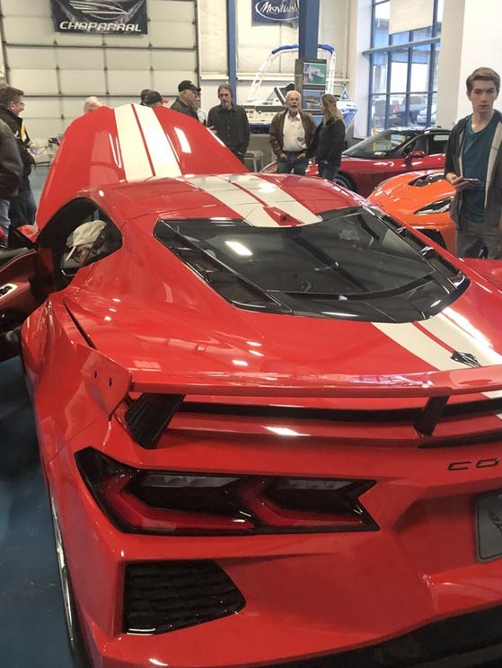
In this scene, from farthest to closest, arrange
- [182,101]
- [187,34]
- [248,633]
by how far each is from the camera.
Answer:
[187,34] > [182,101] > [248,633]

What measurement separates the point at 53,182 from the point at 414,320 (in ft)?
7.18

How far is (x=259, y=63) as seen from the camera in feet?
65.7

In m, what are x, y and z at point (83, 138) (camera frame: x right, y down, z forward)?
(-0.86, -1.00, 3.12)

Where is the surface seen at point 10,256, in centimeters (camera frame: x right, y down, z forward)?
(-133, -43, 340)

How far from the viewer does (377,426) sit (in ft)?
3.71

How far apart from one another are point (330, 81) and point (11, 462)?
14.7 m

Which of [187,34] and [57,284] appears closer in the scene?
[57,284]

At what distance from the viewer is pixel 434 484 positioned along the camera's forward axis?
1089mm

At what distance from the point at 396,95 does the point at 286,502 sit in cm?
1994

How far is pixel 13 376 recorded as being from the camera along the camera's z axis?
3.72 meters

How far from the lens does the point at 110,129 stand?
3156 millimetres

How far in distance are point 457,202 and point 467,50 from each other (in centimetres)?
1016

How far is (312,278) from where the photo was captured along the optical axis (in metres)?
1.78

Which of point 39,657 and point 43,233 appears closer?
point 39,657

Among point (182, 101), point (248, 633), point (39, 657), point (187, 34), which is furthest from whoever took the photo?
point (187, 34)

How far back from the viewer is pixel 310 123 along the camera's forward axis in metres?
8.49

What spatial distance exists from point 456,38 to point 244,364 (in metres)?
13.3

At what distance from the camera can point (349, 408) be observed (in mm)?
1116

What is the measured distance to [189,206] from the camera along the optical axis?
2070 millimetres

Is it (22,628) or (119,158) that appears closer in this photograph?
(22,628)

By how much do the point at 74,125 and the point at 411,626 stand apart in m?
2.92

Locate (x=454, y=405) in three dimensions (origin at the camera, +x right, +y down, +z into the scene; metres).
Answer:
(0.39, 0.14, 1.15)
